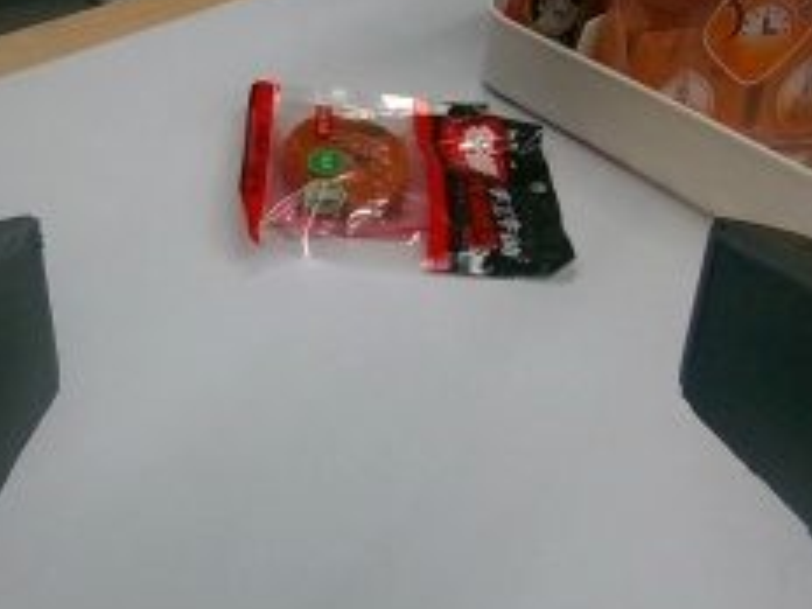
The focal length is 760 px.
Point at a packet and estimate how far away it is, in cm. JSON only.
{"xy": [390, 169], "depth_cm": 35.6}
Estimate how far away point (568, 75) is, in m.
0.392
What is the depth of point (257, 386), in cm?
28.6
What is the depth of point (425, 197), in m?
0.351
